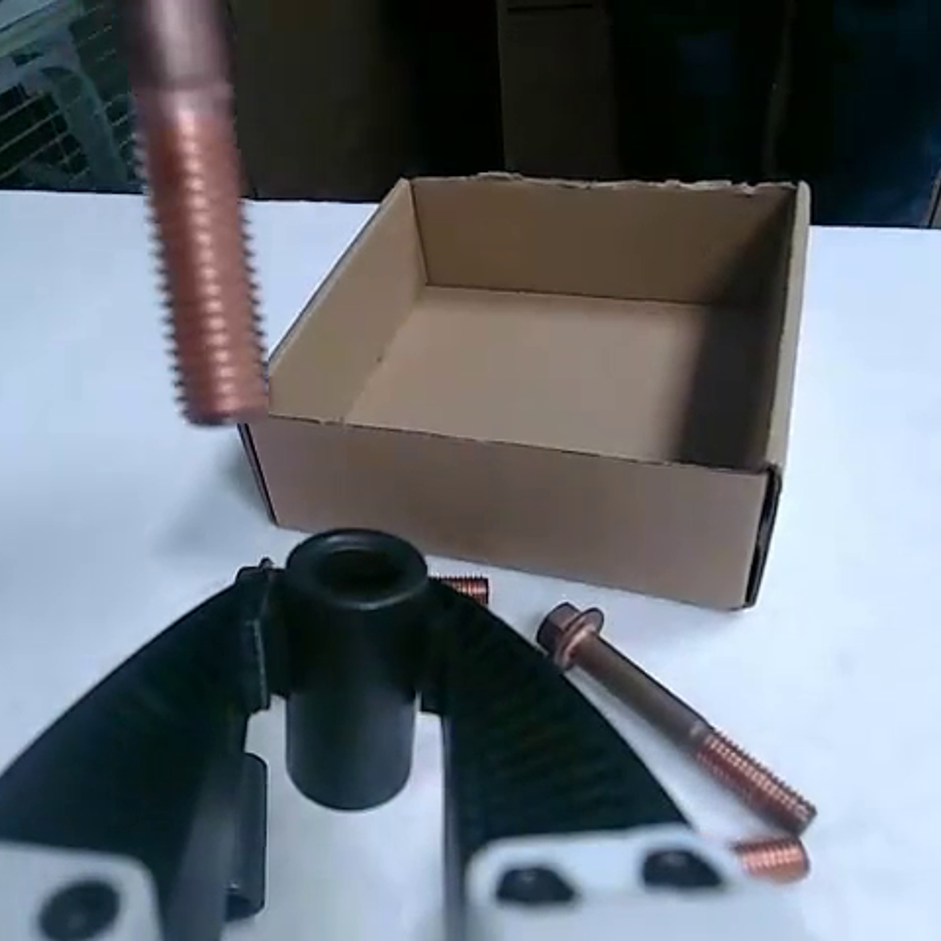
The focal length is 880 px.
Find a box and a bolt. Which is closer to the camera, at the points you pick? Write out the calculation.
Box: pixel (534, 377), depth ≈ 37.6 cm
Bolt: pixel (569, 632), depth ≈ 25.9 cm
Comparison: 25.9 < 37.6
Closer: bolt
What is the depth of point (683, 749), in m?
0.237
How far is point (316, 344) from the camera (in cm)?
34.6
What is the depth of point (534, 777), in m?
0.093
